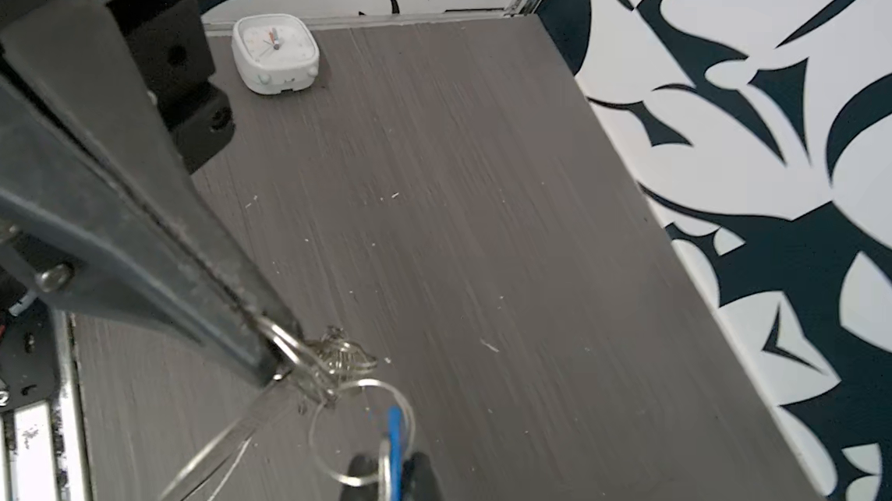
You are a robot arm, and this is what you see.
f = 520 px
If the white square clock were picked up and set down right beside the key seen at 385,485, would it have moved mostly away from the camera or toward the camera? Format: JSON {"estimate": "toward the camera"}
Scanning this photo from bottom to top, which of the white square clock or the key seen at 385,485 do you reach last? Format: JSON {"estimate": "the white square clock"}
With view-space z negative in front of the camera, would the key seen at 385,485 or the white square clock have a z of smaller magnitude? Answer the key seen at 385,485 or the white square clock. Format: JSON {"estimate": "the key"}
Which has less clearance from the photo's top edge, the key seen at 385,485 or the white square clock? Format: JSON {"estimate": "the white square clock"}
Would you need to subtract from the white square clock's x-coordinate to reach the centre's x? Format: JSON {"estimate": "no"}
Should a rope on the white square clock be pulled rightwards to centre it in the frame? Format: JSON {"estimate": "yes"}
